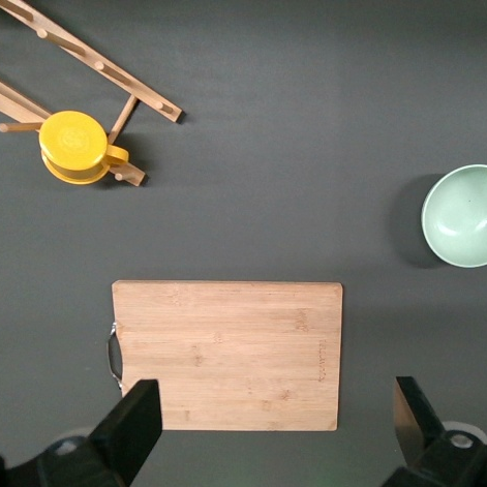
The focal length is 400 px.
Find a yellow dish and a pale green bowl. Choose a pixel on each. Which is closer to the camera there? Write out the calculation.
Yellow dish: at (74, 148), depth ≈ 44.1 cm
Pale green bowl: at (474, 216), depth ≈ 56.2 cm
Compare the depths: 44.1 < 56.2
Answer: yellow dish
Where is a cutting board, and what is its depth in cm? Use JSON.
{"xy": [230, 353], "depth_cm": 59.6}
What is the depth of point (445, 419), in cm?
64.2
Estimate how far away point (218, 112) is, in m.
0.537
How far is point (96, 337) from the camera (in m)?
0.601
